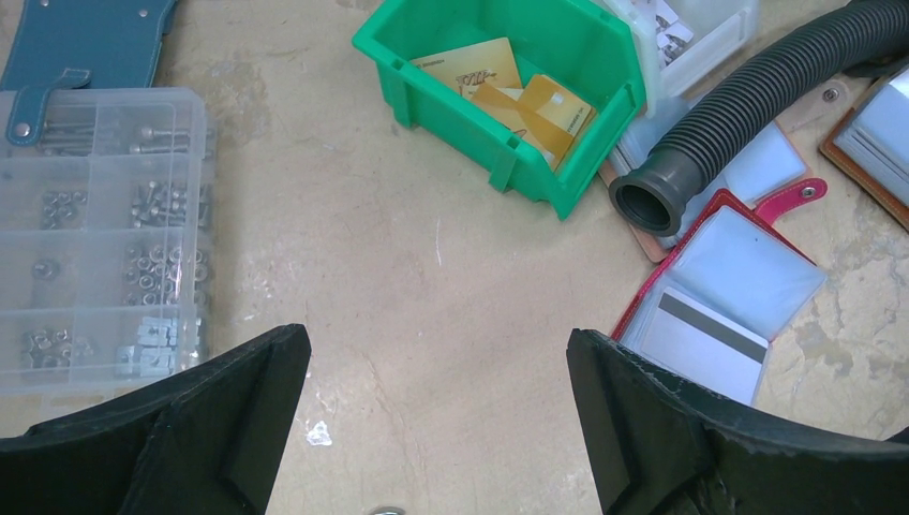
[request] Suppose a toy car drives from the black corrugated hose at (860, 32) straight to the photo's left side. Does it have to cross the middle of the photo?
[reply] Yes
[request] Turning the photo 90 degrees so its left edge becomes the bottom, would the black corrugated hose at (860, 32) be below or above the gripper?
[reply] Above
